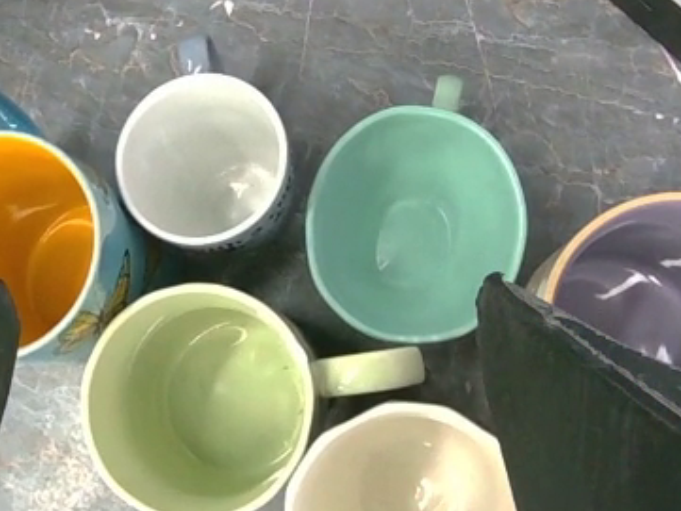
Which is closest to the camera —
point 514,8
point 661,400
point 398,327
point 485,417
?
point 661,400

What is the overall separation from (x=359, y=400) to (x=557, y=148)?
0.488ft

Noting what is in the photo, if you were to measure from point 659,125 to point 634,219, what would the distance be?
0.131 metres

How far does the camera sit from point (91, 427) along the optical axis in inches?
11.77

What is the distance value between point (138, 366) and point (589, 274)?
201mm

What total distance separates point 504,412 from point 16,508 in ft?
1.059

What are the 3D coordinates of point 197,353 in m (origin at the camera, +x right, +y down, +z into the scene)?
(-0.067, 0.045, 0.373)

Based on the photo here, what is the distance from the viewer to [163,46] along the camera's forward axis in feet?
1.352

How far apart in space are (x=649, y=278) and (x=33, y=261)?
278 millimetres

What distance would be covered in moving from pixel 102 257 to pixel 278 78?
160 millimetres

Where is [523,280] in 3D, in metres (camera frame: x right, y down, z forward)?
(0.081, 0.010, 0.379)

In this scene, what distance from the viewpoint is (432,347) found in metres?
0.380

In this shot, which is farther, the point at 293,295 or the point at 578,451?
the point at 293,295

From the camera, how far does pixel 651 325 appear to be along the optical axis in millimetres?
372

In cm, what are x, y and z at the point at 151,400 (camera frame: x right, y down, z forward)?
(-8.3, 6.3, 35.3)

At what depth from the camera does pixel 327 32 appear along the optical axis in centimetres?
40.6

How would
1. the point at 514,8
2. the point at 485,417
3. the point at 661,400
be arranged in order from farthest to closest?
the point at 514,8
the point at 485,417
the point at 661,400

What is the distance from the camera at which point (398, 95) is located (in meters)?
0.398

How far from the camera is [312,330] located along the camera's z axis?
0.385 meters

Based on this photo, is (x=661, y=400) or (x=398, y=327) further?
(x=398, y=327)

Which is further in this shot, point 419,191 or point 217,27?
point 217,27

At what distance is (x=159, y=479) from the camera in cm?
32.1

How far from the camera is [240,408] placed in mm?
378
